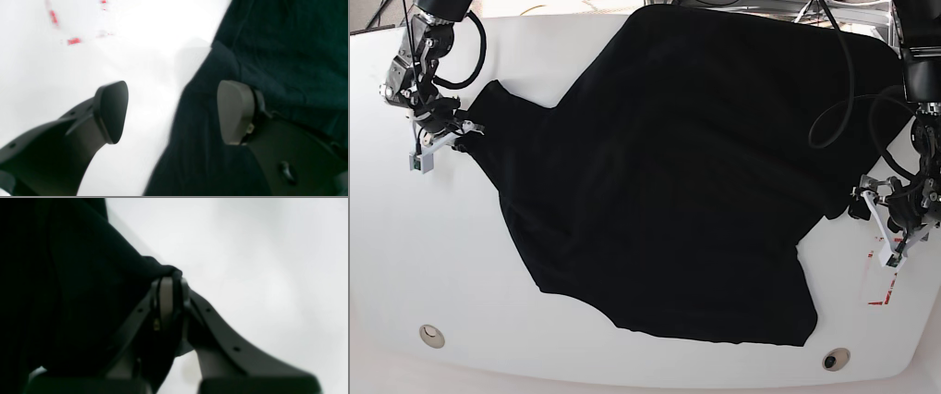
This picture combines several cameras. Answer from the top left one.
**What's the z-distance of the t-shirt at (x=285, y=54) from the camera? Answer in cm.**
17.8 cm from the camera.

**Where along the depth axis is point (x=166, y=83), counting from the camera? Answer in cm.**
Around 20.3 cm.

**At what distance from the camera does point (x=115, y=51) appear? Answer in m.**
Approximately 0.205 m.

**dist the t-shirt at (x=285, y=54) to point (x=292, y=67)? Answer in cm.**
roughly 1.8 cm

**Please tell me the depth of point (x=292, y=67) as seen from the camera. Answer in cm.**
17.9 cm, roughly.

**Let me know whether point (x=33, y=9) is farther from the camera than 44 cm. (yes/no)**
No.

